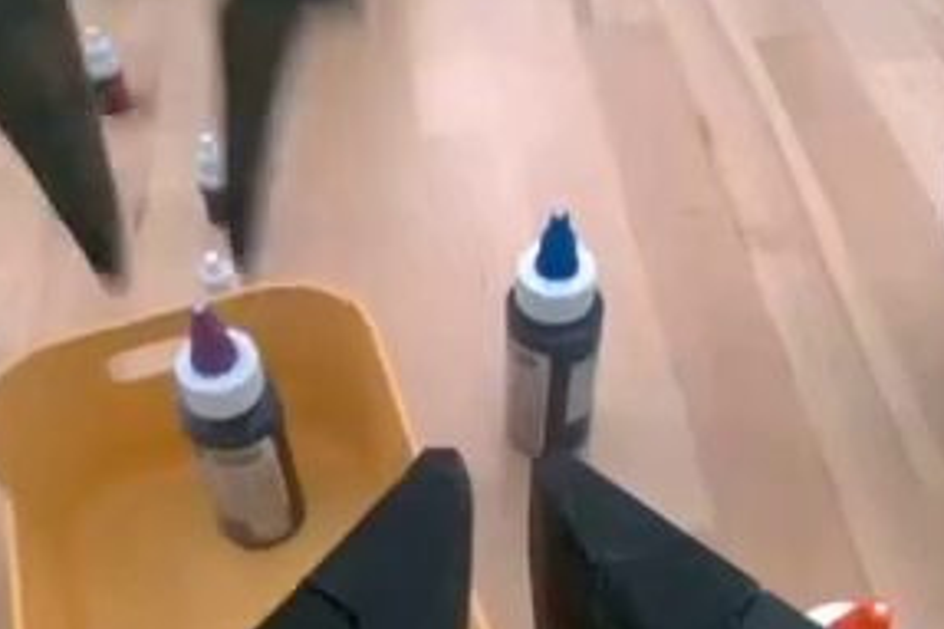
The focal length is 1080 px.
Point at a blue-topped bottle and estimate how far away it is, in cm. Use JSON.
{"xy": [550, 304], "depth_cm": 36.4}
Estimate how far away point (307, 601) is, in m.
0.073
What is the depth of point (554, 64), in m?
0.590
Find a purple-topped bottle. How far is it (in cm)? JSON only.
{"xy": [228, 406], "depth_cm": 34.5}
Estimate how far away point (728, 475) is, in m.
0.420
